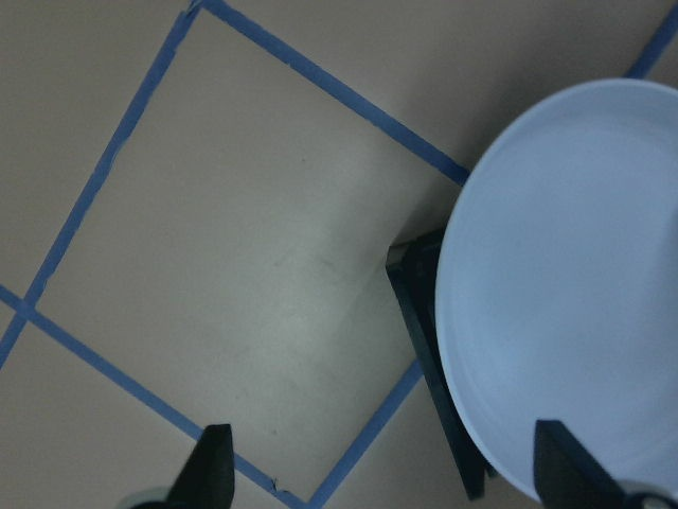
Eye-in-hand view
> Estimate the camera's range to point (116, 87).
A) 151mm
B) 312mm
B
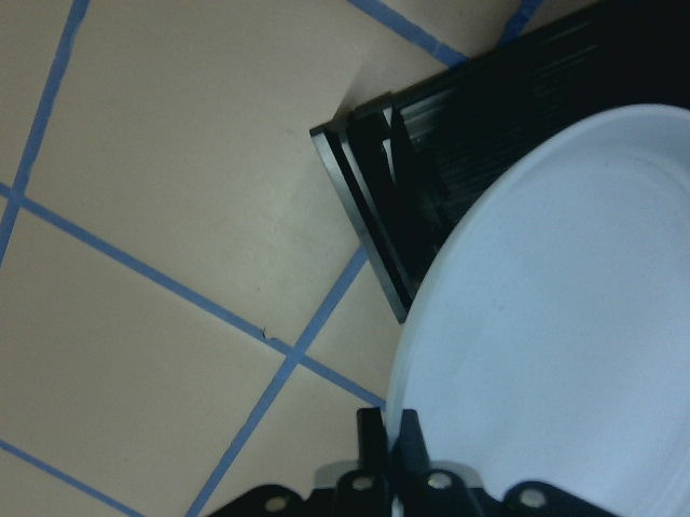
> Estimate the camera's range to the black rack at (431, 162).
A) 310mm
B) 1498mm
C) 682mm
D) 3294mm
A
